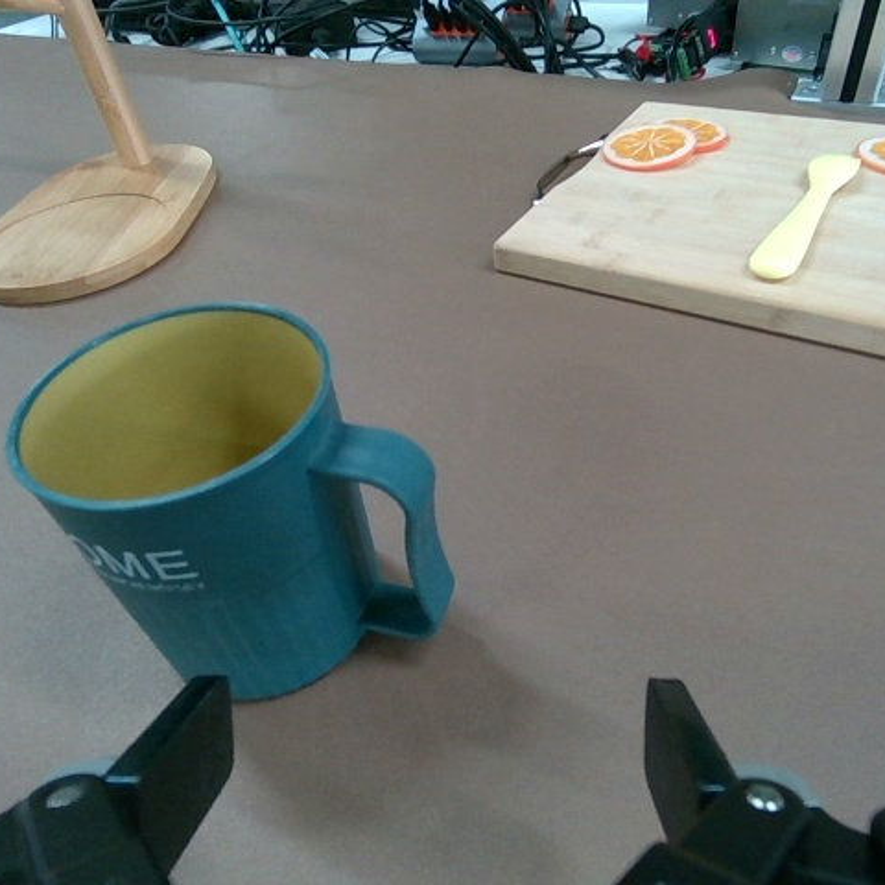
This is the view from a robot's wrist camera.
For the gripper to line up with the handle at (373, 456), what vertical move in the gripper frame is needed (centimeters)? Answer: up by 5.9 centimetres
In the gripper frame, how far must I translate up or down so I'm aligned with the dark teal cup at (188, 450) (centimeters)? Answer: up by 5.5 centimetres
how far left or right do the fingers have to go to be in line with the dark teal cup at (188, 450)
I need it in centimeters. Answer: left by 8.9 centimetres
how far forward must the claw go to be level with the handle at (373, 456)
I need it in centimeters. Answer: ~2.1 centimetres
